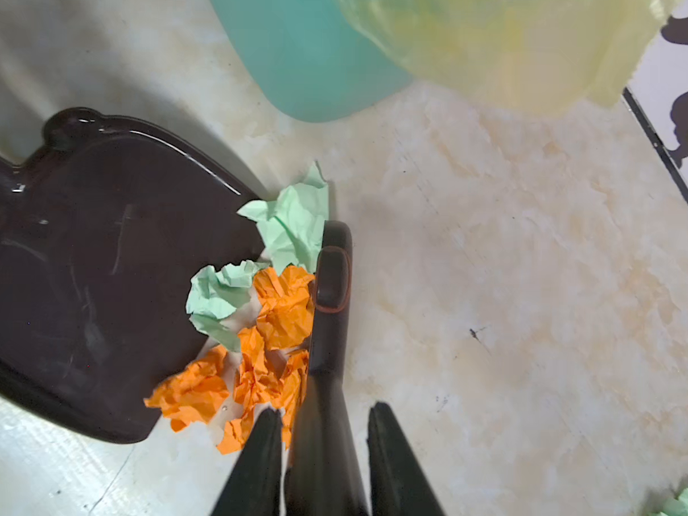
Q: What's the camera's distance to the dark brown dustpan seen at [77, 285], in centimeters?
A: Somewhere near 23.0 centimeters.
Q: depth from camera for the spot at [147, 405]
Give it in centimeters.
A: About 25.1 centimeters.
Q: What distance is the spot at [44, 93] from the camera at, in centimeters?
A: Close to 23.0 centimeters.
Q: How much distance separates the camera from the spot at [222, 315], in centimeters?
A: I'd estimate 26.4 centimeters.
